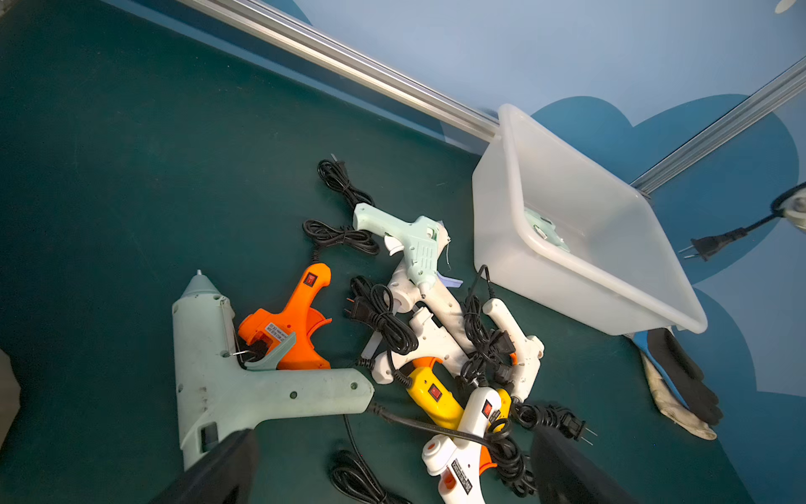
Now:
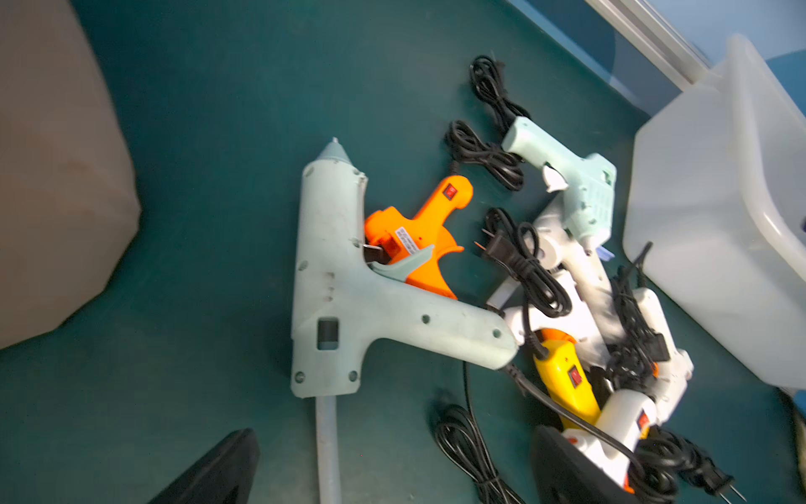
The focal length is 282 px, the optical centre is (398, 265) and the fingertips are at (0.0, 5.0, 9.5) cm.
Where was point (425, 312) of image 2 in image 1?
[292, 389]
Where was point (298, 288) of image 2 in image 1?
[180, 407]
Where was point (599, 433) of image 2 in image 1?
[451, 432]
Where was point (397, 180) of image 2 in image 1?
[268, 278]
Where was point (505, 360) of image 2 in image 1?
[365, 403]
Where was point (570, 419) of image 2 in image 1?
[429, 430]
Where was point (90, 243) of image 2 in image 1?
out of view
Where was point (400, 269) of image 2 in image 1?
[270, 359]
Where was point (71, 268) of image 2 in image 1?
out of view
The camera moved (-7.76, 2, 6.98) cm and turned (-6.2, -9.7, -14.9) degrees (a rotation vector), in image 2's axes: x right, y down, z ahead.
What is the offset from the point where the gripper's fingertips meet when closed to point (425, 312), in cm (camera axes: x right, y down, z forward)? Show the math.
Same point in image 1: (292, 389)
Lens distortion: small
Corrected for the turn = (292, 389) rotated by (6.2, 9.7, 14.9) degrees = (324, 327)
Disparity in x = 324 − 425 = -101 px
Pixels from centre = 324 − 398 = -74 px
Depth = (focal length × move right − pixels from centre × move ahead) ÷ disparity = (282 × (-7.76) − (-74) × 6.98) ÷ (-101) = (-2188.32 − (-516.52)) ÷ (-101) = -1671.8 ÷ (-101) = 16.6 cm
Right of the camera ≈ 1.5 cm
Down from the camera ≈ 2.6 cm
From the fingertips = (right, down, depth) − fingertips = (1.5, 2.6, 16.6) − (0.0, 5.0, 9.5) = (1.5, -2.4, 7.1) cm
Between the fingers? no
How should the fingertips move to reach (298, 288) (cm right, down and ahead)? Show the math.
Same point in image 1: (180, 407)
Lens distortion: small
Corrected for the turn = (180, 407) rotated by (6.2, 9.7, 14.9) degrees = (233, 312)
Disparity in x = 233 − 298 = -65 px
Pixels from centre = 233 − 398 = -165 px
Depth = (focal length × move right − pixels from centre × move ahead) ÷ disparity = (282 × (-7.76) − (-165) × 6.98) ÷ (-65) = (-2188.32 − (-1151.7)) ÷ (-65) = -1036.62 ÷ (-65) = 15.9 cm
Right of the camera = (x − centre x) × depth ÷ focal length = (298 − 398) × 15.9 ÷ 282 = -5.6 cm
Down from the camera = (y − centre y) × depth ÷ focal length = (288 − 265) × 15.9 ÷ 282 = 1.3 cm
From the fingertips = (right, down, depth) − fingertips = (-5.6, 1.3, 15.9) − (0.0, 5.0, 9.5) = (-5.6, -3.7, 6.4) cm
Between the fingers? no
